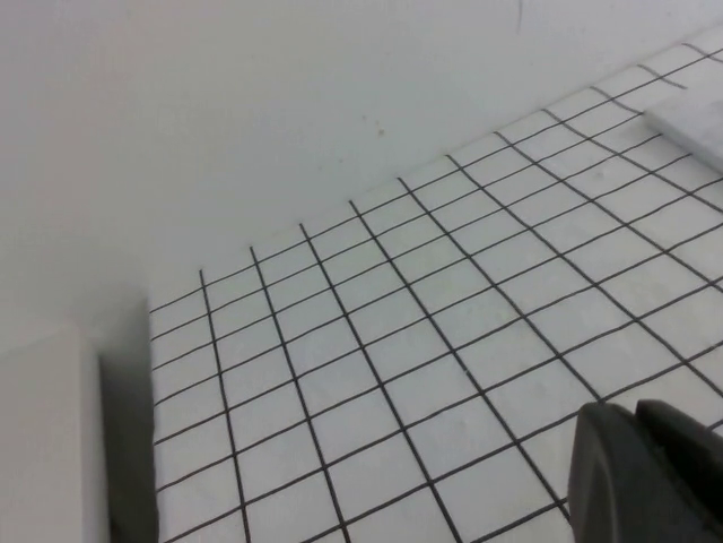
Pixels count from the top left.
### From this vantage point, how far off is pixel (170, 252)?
61.2 cm

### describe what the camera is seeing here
A white surface marked with black crossing lines next to a plain pale wall, with pale objects at the left and right edges and a dark gripper part at the lower right.

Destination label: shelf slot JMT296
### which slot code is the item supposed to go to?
JMT296

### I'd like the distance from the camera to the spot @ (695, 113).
52.1 cm

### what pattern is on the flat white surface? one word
Grid

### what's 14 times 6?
14 times 6 is 84.

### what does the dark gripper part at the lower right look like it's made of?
Black plastic or rubber

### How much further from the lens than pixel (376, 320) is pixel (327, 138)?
11.4 cm

